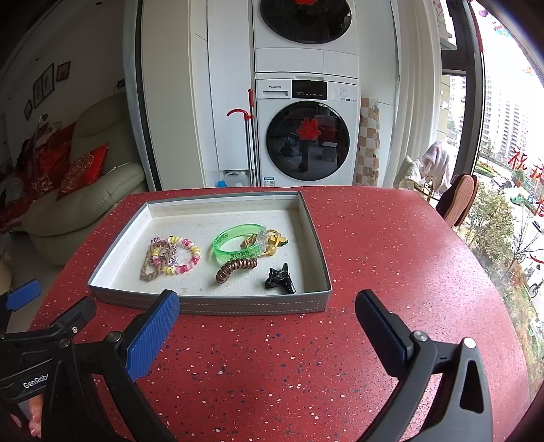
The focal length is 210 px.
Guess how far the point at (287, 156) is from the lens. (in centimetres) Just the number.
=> 119.0
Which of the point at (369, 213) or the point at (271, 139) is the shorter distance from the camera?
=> point at (369, 213)
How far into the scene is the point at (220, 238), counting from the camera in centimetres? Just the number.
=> 29.1
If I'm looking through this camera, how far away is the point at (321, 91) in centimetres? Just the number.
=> 93.9
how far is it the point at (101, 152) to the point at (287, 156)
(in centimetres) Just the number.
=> 125.4
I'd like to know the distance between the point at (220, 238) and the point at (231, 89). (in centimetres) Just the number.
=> 108.8
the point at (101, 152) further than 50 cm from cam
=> Yes.
